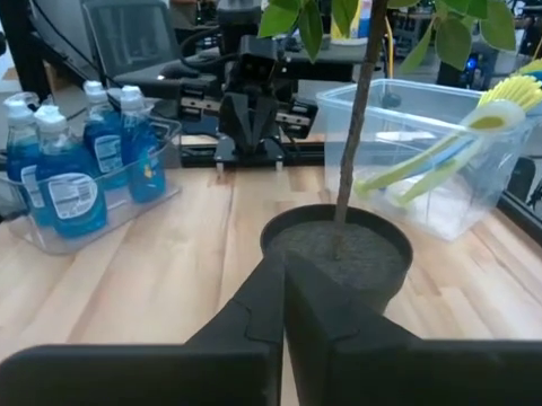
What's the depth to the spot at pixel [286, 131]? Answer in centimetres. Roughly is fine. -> 52 centimeters
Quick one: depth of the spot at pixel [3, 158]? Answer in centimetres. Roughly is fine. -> 49 centimeters
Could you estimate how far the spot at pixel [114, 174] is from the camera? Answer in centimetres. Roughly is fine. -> 50 centimeters
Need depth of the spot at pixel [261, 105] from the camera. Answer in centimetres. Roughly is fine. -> 46 centimeters
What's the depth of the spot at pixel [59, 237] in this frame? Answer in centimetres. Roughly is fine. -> 46 centimeters
